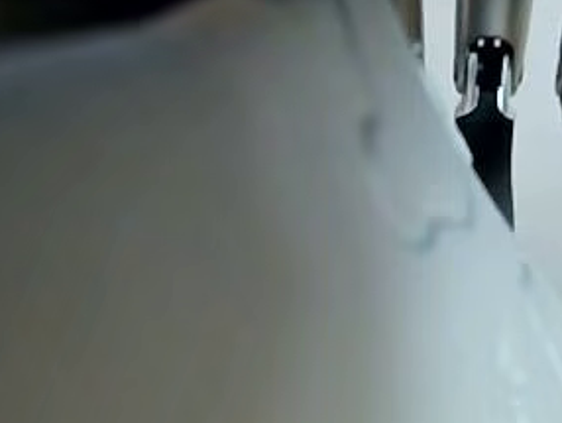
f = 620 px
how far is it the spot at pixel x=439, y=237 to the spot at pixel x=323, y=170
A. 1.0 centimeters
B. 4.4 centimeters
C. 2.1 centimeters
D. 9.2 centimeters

C

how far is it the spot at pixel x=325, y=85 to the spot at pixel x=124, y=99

2.2 centimeters

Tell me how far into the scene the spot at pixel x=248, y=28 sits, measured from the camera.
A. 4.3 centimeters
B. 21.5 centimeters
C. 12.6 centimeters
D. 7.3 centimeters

D

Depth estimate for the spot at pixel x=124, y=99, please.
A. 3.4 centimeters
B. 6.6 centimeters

B

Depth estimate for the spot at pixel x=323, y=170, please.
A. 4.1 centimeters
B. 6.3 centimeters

B

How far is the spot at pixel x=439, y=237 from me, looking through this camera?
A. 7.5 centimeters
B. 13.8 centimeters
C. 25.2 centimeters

A

